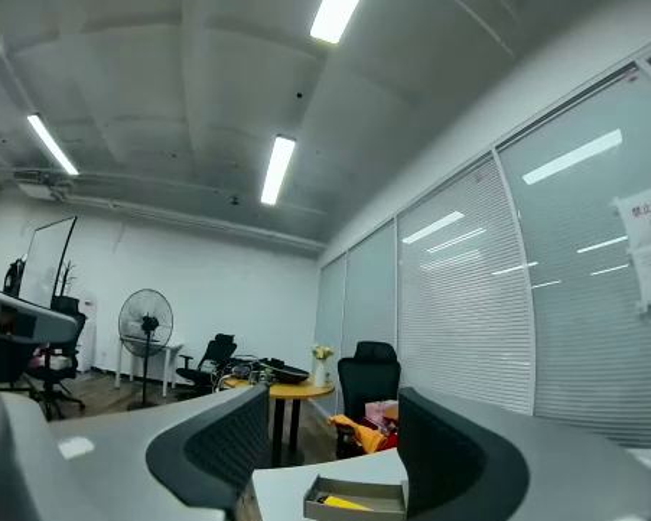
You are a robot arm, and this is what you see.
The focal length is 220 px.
The camera is separated from point [446, 375] by 1.13 metres.
The distance from the camera to point [339, 319] is 2.75 metres.
From the viewpoint of this photo, point [248, 176] is 3.56 metres away.
